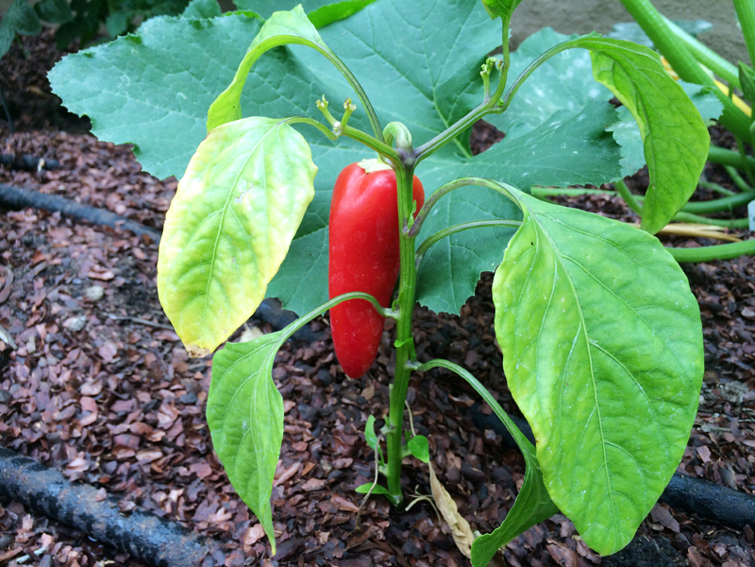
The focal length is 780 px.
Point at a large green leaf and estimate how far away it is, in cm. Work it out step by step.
Position in the image: (597, 363)
Endpoints: (572, 210), (629, 539)
Span in pixels = sqrt((629 - 572)**2 + (539 - 210)**2) = 334 px
Real span ~ 10.8 cm
Depth = focal length * real span / span in pixels = 780 * 10.8 / 334 = 25.2 cm
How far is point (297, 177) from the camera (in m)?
0.257
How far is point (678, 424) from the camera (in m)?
0.252
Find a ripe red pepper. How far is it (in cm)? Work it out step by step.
Position in the image: (362, 258)
Endpoints: (353, 377), (372, 160)
Span in pixels = sqrt((372 - 353)**2 + (377 - 160)**2) = 218 px
Real span ~ 9.4 cm
Depth = focal length * real span / span in pixels = 780 * 9.4 / 218 = 33.6 cm
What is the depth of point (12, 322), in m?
0.494
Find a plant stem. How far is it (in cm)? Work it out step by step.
Position in the image: (400, 335)
Endpoints: (394, 503), (409, 165)
Span in pixels = sqrt((409 - 394)**2 + (503 - 165)**2) = 338 px
Real span ~ 14.4 cm
Depth = focal length * real span / span in pixels = 780 * 14.4 / 338 = 33.2 cm
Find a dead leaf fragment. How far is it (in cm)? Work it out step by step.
Position in the image: (452, 516)
Endpoints: (430, 463), (471, 556)
Span in pixels = sqrt((471 - 430)**2 + (556 - 463)**2) = 102 px
Real span ~ 4.9 cm
Depth = focal length * real span / span in pixels = 780 * 4.9 / 102 = 37.5 cm
